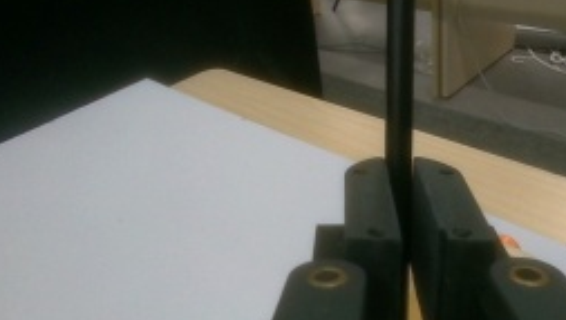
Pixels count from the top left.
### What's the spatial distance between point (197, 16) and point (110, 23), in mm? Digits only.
221

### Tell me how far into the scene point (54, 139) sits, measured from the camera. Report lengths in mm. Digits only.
548

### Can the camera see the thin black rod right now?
Yes

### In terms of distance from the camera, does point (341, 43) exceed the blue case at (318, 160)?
Not in the image

